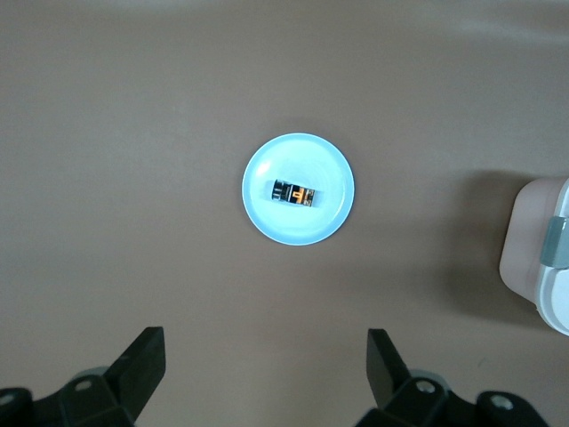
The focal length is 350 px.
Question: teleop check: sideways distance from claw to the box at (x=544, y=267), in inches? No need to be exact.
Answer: 13 in right, approximately.

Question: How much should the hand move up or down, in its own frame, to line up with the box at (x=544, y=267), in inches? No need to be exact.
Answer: Move the gripper 1 in down.

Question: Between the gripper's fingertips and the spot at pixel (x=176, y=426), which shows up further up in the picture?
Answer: In the picture, the gripper's fingertips appear further up.

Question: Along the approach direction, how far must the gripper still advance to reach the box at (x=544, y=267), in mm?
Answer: Roughly 275 mm.

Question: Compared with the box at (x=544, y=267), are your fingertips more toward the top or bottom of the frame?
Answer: The fingertips are nearer the bottom of the frame than the box at (x=544, y=267).

